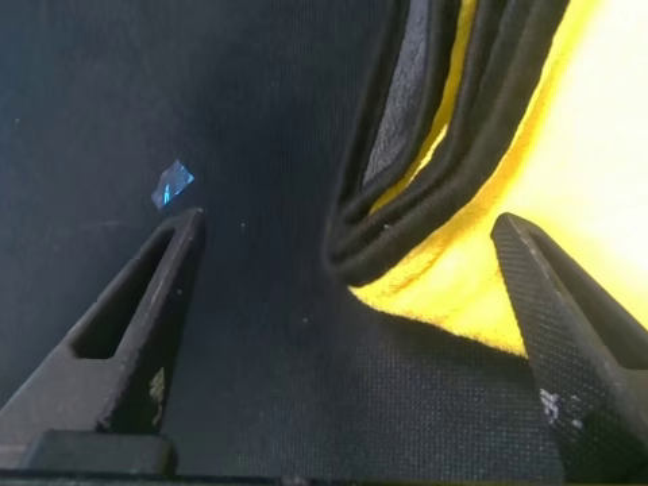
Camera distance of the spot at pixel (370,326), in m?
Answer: Estimated at 0.173 meters.
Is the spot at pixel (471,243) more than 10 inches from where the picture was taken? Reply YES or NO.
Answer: NO.
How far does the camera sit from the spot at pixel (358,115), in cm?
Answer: The spot at pixel (358,115) sits about 18.4 centimeters away.
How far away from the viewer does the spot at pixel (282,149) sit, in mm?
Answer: Estimated at 200 millimeters.
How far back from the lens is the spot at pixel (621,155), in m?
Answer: Around 0.127 meters.
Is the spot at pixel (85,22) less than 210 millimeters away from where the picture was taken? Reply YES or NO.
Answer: NO.
